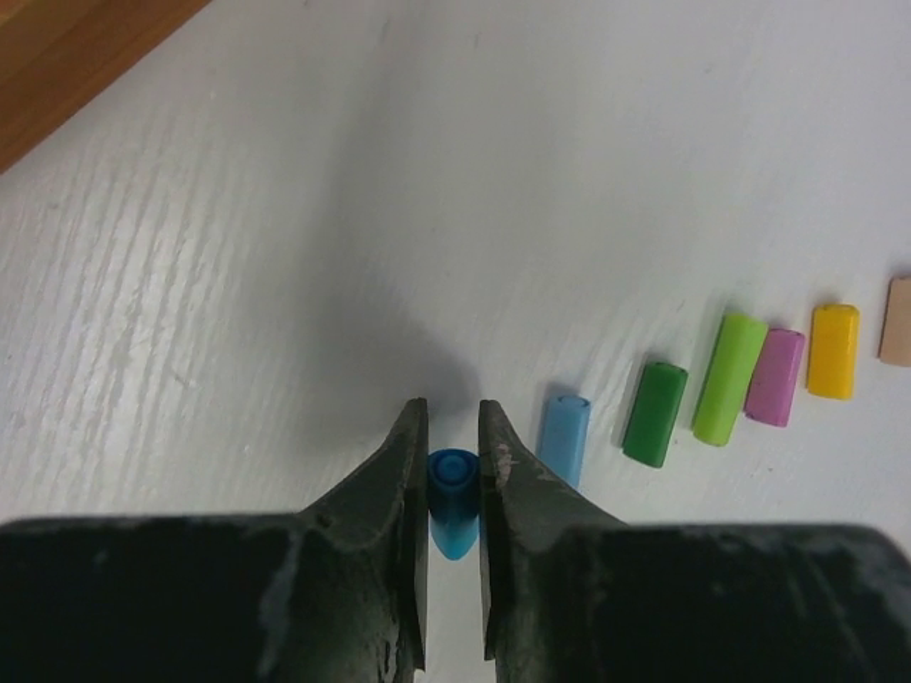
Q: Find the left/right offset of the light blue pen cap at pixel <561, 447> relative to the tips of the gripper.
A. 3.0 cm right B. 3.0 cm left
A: A
